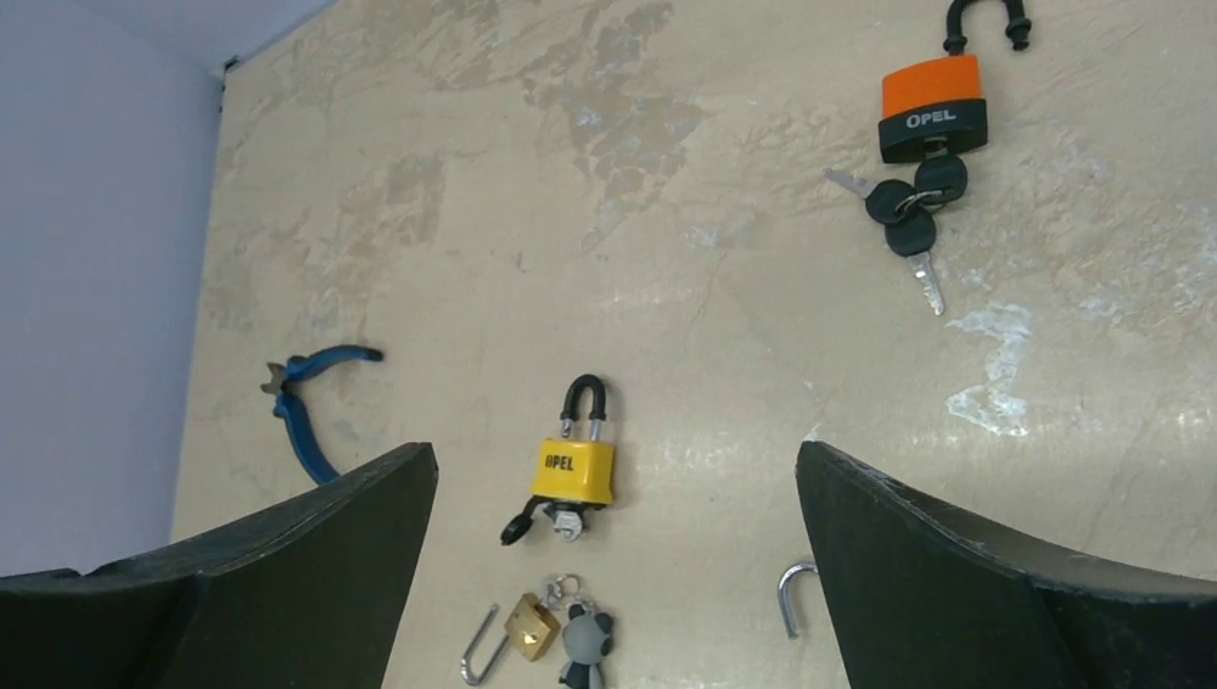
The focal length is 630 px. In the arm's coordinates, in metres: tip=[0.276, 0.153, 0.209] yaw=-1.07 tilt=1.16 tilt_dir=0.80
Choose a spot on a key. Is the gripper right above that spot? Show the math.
Key: pixel (884, 194)
Going straight down, the gripper lands at: (835, 488)
Gap right in the picture ≈ 0.041 m
Gap up in the picture ≈ 0.138 m
Picture right, in the arm's axes = (cos(yaw), sin(yaw)) = (cos(-1.07), sin(-1.07)) = (0.480, -0.877)
Picture up, in the arm's axes = (-sin(yaw), cos(yaw)) = (0.877, 0.480)
Move = gap right · picture right + gap up · picture up = 0.041 · (0.480, -0.877) + 0.138 · (0.877, 0.480) = (0.141, 0.030) m
Target = tip + move = (0.276, 0.153) + (0.141, 0.030) = (0.417, 0.183) m
Distance to move = √(0.141² + 0.030²) = 0.144 m
Lined up (within 0.02 m)? 0.144 ≥ 0.02, so no
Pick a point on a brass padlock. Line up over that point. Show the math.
Brass padlock: pixel (534, 627)
Going straight down, the gripper lands at: (835, 488)
Gap right in the picture ≈ -0.181 m
Gap up in the picture ≈ -0.077 m
Picture right, in the arm's axes = (cos(yaw), sin(yaw)) = (cos(-1.07), sin(-1.07)) = (0.480, -0.877)
Picture up, in the arm's axes = (-sin(yaw), cos(yaw)) = (0.877, 0.480)
Move = gap right · picture right + gap up · picture up = -0.181 · (0.480, -0.877) + (-0.077) · (0.877, 0.480) = (-0.154, 0.122) m
Target = tip + move = (0.276, 0.153) + (-0.154, 0.122) = (0.122, 0.275) m
Distance to move = √((-0.154)² + 0.122²) = 0.196 m
Lined up to begin with (within 0.02 m)? 0.196 ≥ 0.02, so no
